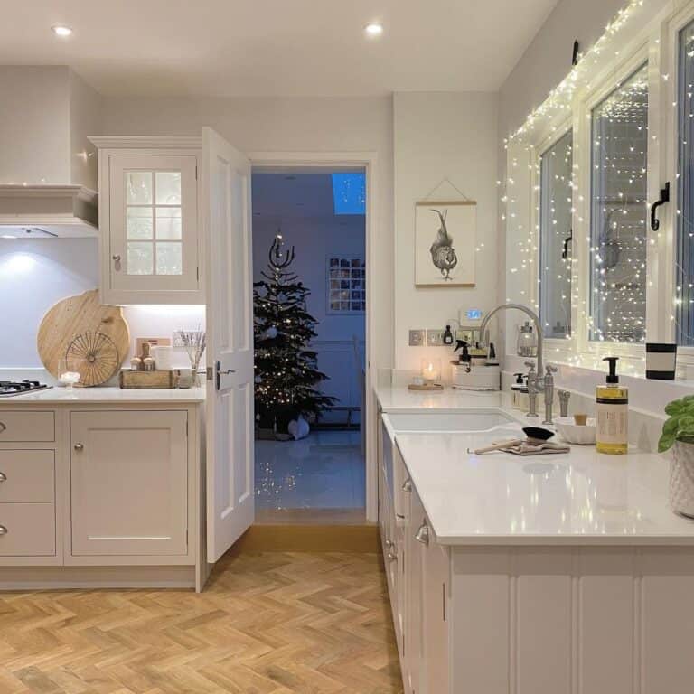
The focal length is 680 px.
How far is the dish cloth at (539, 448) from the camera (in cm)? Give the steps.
Edge pixels: (501, 448), (570, 448)
Physical span ≈ 18.3 cm
Span in pixels = 570 − 501 = 69 px
Depth = focal length × physical span / span in pixels = 680 × 18.3 / 69 = 180.3 cm
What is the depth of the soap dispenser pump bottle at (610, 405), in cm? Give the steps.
Edge pixels: (612, 356), (612, 454)
Physical span ≈ 26.1 cm
Span in pixels = 454 − 356 = 98 px
Depth = focal length × physical span / span in pixels = 680 × 26.1 / 98 = 181.1 cm
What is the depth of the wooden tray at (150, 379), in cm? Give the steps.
Edge pixels: (119, 378), (173, 378)
Physical span ≈ 28.4 cm
Span in pixels = 173 − 119 = 54 px
Depth = focal length × physical span / span in pixels = 680 × 28.4 / 54 = 357.6 cm
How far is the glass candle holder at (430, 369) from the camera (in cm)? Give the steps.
Edge pixels: (431, 359), (431, 382)
Physical span ≈ 12.6 cm
Span in pixels = 382 − 359 = 23 px
Depth = focal length × physical span / span in pixels = 680 × 12.6 / 23 = 372.5 cm
